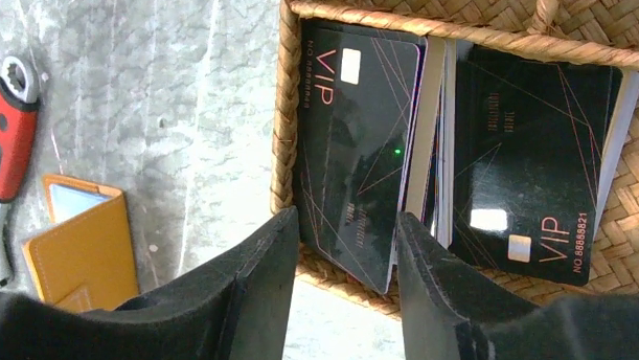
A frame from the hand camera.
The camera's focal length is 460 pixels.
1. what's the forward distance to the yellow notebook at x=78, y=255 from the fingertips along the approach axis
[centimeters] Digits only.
5.2
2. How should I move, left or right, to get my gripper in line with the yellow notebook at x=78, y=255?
left
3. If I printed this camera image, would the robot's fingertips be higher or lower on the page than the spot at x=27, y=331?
higher
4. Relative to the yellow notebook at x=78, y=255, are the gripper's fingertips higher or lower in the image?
higher
